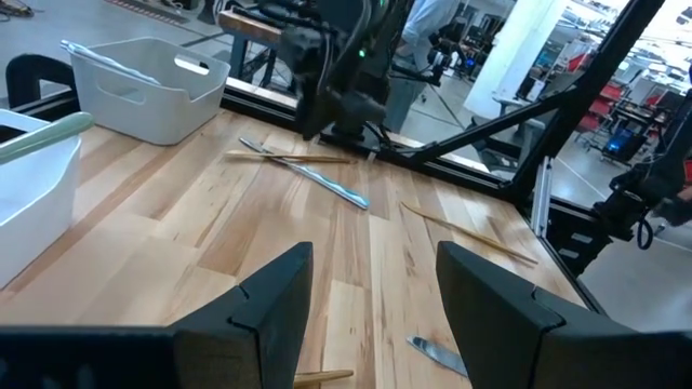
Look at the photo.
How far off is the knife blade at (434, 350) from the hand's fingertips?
Around 26 centimeters, I'd say.
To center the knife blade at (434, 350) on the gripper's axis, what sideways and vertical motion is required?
It's 7 centimeters to the right and 19 centimeters down.
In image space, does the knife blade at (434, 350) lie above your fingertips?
No.
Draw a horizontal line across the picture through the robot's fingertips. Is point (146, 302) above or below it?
In the picture, point (146, 302) is below the robot's fingertips.
